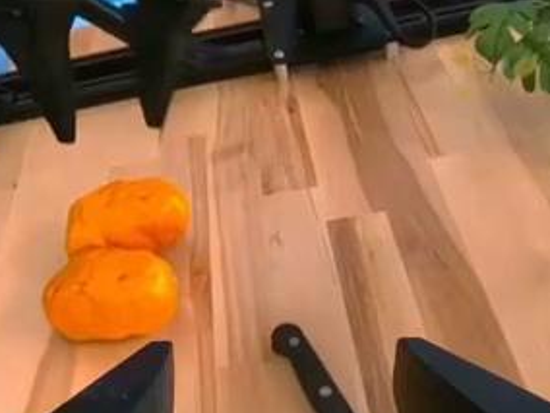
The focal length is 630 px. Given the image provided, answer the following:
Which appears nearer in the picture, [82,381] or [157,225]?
[82,381]

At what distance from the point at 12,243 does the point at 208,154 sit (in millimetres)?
181

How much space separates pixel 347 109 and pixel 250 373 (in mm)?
276

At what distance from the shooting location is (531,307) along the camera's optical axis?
0.390 meters

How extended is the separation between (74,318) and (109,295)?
0.032 m

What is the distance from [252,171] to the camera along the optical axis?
52.4 centimetres

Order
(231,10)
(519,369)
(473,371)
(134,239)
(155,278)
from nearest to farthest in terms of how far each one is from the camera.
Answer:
(473,371)
(519,369)
(155,278)
(134,239)
(231,10)

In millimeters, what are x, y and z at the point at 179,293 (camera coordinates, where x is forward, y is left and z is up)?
(437, 68, -62)

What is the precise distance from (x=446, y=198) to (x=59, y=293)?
0.281 m

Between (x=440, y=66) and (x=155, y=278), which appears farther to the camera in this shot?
(x=440, y=66)

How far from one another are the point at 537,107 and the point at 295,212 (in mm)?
220

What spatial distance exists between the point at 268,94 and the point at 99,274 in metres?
0.281

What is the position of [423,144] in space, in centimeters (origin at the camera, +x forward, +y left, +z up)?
(51.9, -11.8, 4.9)

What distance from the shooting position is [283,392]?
368mm

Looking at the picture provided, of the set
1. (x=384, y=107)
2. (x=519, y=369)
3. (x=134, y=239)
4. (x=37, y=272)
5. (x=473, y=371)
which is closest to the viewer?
(x=473, y=371)

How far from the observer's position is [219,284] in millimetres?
438

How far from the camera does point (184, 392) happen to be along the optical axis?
37.7 centimetres

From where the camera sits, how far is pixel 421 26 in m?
0.623

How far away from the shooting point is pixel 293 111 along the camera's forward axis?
1.895ft

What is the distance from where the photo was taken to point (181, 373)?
387 millimetres

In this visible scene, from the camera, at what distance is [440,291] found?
1.337 feet

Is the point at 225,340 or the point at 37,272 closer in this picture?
the point at 225,340

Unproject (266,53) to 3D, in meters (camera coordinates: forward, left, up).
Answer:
(0.620, 0.010, 0.147)
